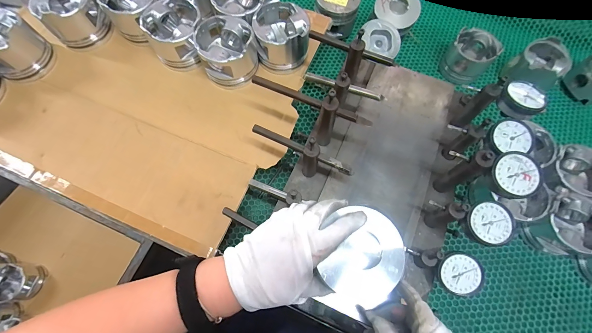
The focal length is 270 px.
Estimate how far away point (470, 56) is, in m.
0.583
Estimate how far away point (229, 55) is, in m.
0.460
